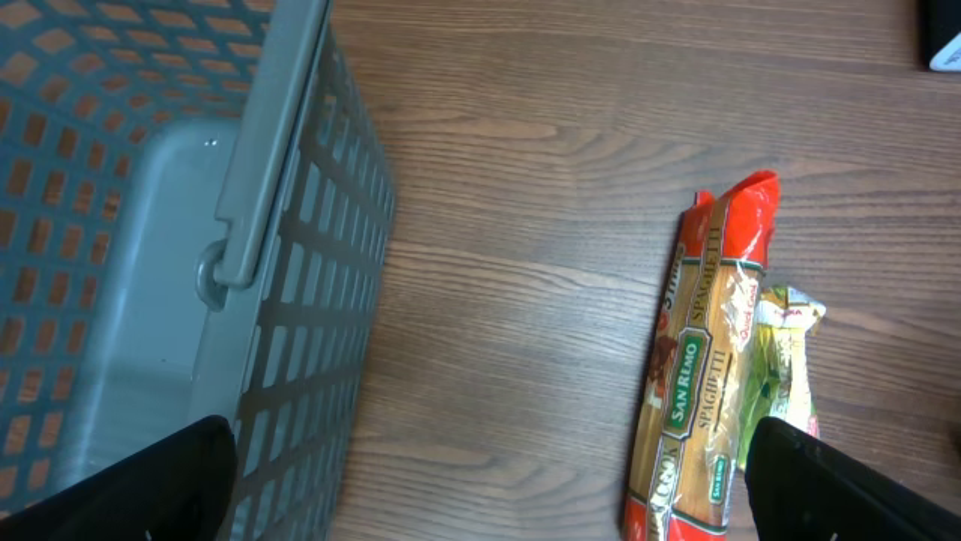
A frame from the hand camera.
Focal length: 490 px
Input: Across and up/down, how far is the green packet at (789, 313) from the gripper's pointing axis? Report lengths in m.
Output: Move the gripper 0.217 m to the right and 0.105 m down.
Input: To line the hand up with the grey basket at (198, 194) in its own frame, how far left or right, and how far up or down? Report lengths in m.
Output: Aligning the claw with the grey basket at (198, 194) in the gripper's own frame takes 0.261 m to the left and 0.059 m down.
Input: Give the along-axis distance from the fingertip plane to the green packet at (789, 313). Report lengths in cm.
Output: Roughly 22.6 cm ahead of the tips.
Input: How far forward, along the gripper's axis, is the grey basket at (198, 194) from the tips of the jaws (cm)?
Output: 35.8 cm from the fingertips.
